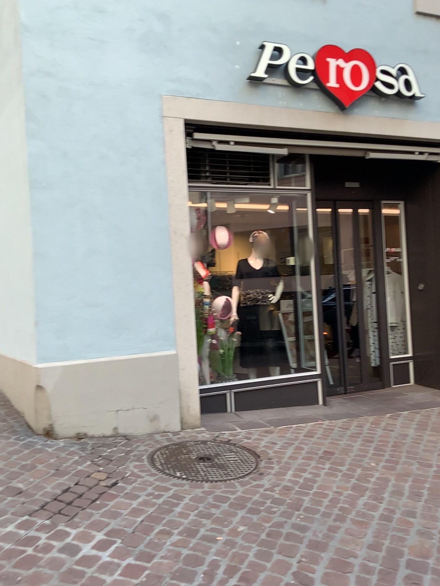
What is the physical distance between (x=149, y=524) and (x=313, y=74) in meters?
3.80

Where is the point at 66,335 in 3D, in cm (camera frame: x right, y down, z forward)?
(-112, 31, 366)

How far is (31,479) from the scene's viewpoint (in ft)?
9.42

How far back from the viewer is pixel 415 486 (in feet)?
9.62

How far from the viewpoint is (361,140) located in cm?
466

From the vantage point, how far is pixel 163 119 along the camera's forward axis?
12.9ft

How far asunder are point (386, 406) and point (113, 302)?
271 centimetres

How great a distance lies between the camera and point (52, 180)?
11.9ft

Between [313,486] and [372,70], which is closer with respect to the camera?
[313,486]

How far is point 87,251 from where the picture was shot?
3727mm

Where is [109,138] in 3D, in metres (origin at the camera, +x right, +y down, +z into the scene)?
(-0.84, -1.17, 3.79)

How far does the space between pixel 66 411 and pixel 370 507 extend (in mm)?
2155

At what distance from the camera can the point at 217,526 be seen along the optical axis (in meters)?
2.45

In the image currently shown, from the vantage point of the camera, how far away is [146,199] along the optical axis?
12.8ft

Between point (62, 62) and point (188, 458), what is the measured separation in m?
2.96

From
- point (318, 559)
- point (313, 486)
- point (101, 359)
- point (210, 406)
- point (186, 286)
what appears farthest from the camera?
point (210, 406)

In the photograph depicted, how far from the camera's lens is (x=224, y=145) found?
4.39 metres

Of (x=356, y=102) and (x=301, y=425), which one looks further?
(x=356, y=102)

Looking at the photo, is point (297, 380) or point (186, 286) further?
point (297, 380)

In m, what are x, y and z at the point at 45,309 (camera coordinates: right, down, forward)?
(-1.26, 0.12, 3.61)

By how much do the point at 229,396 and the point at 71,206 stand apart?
2.18m

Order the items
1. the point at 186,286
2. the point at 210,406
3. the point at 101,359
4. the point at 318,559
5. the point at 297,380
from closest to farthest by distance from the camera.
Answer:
1. the point at 318,559
2. the point at 101,359
3. the point at 186,286
4. the point at 210,406
5. the point at 297,380

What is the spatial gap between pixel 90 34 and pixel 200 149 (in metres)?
1.24
